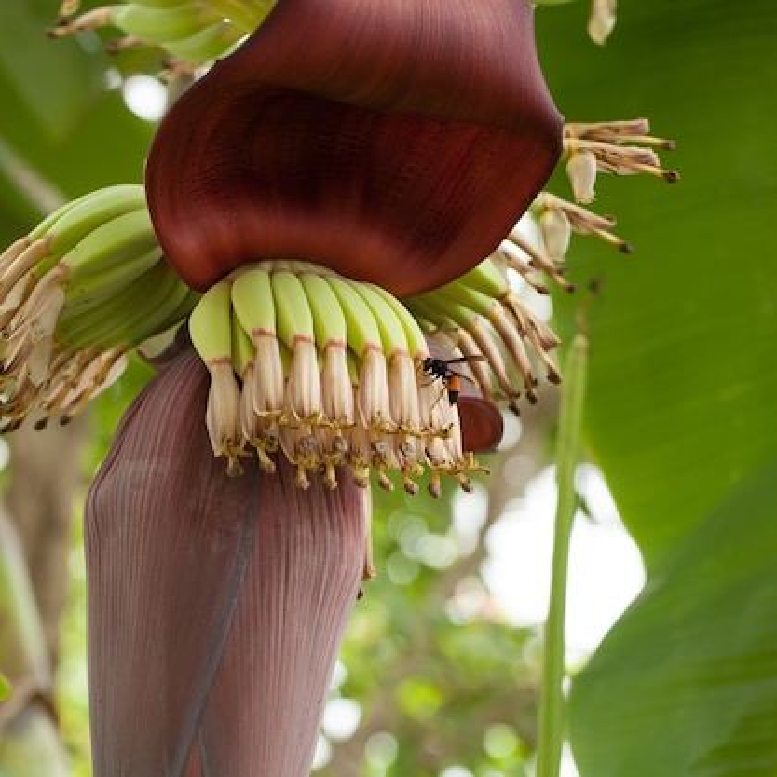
i need the depth for pixel <464, 114>
Looking through the camera, pixel <464, 114> is about 973 millimeters away.
i need the depth for the green banana at <220, 371>
Looking through the camera, the green banana at <220, 371> is about 1013 millimeters away.
i need the depth for the unripe banana at <299, 347>
Looking through the camera, the unripe banana at <299, 347> is about 1004 millimeters away.
i need the depth for pixel <163, 490>
Looking through the camera, pixel <163, 490> is about 994 millimeters away.
i need the depth for pixel <300, 647>
Looking through the camera, pixel <300, 647> is about 982 millimeters away.
i need the depth for the banana bunch at <323, 377>
Looking through the camera, the banana bunch at <323, 377> is about 1013 millimeters away.
